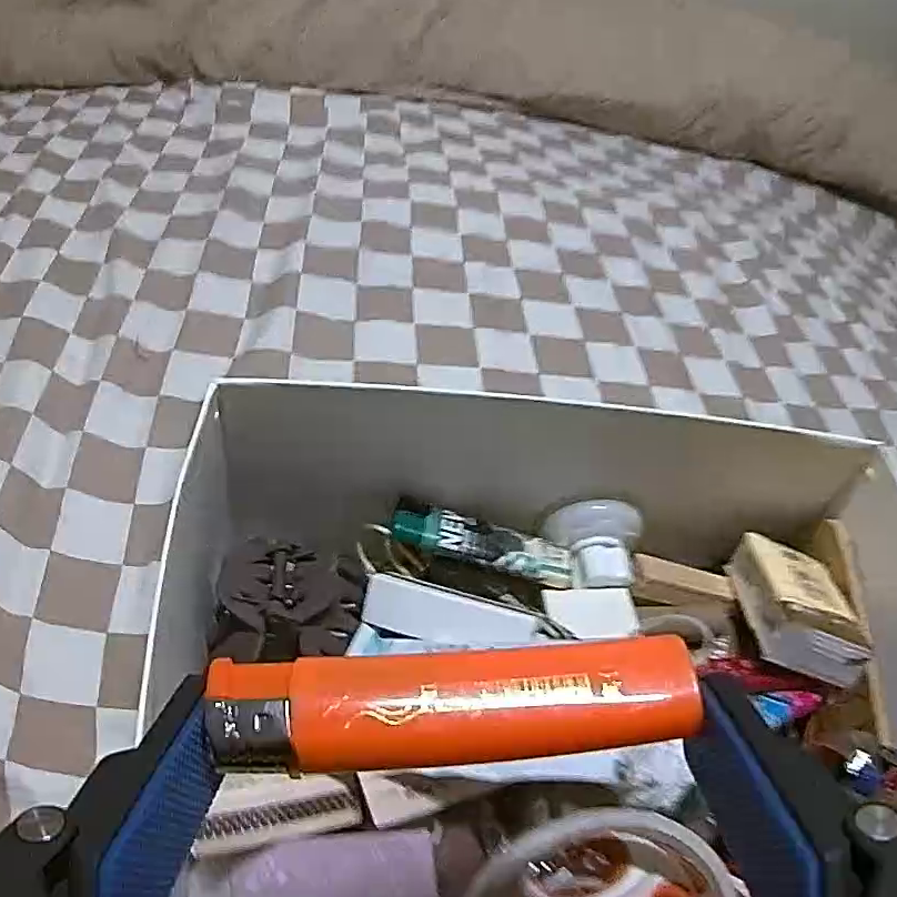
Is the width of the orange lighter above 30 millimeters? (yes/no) No
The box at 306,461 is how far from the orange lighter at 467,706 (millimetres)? Best guess: 185 millimeters.
